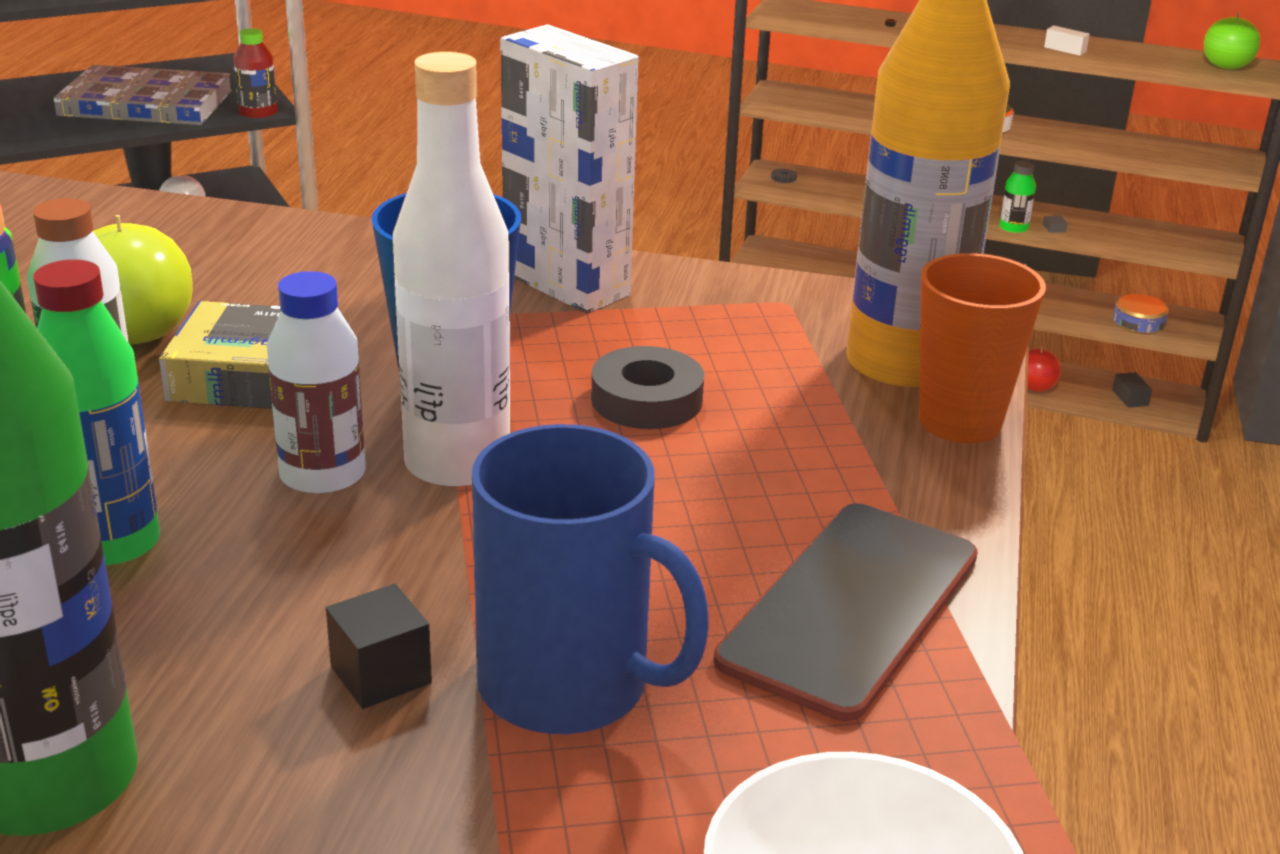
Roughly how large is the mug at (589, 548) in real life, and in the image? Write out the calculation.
Physical span ~ 13.6 cm
Edges: (587, 426), (594, 729)
Span in the image = sqrt((594 - 587)**2 + (729 - 426)**2) = 303 px
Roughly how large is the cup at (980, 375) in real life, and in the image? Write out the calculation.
Physical span ~ 11.1 cm
Edges: (979, 442), (984, 254)
Span in the image = sqrt((984 - 979)**2 + (442 - 254)**2) = 188 px
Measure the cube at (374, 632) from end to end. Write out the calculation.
Physical span ~ 4.9 cm
Edges: (362, 594), (396, 695)
Span in the image = sqrt((396 - 362)**2 + (695 - 594)**2) = 107 px
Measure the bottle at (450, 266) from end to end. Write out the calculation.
Physical span ~ 23.5 cm
Edges: (445, 52), (457, 485)
Span in the image = sqrt((457 - 445)**2 + (485 - 52)**2) = 433 px
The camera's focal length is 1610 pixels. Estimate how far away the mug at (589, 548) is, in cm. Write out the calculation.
Depth = focal length * physical span / span in the image = 1610 * 13.6 / 303 = 72.3 cm
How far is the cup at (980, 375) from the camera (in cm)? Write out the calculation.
Depth = focal length * physical span / span in the image = 1610 * 11.1 / 188 = 95.1 cm
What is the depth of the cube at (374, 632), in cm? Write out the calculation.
Depth = focal length * physical span / span in the image = 1610 * 4.9 / 107 = 73.7 cm
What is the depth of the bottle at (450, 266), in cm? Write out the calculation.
Depth = focal length * physical span / span in the image = 1610 * 23.5 / 433 = 87.4 cm
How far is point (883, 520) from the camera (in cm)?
86.0
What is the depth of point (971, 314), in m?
0.89
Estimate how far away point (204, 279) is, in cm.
109.6
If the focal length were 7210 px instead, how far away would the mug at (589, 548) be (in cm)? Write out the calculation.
Depth = focal length * physical span / span in the image = 7210 * 13.6 / 303 = 323.6 cm
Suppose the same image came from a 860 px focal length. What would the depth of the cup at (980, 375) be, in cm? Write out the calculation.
Depth = focal length * physical span / span in the image = 860 * 11.1 / 188 = 50.8 cm
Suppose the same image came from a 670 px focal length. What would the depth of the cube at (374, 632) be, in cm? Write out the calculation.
Depth = focal length * physical span / span in the image = 670 * 4.9 / 107 = 30.7 cm
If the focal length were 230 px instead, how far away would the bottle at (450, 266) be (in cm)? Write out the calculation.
Depth = focal length * physical span / span in the image = 230 * 23.5 / 433 = 12.5 cm
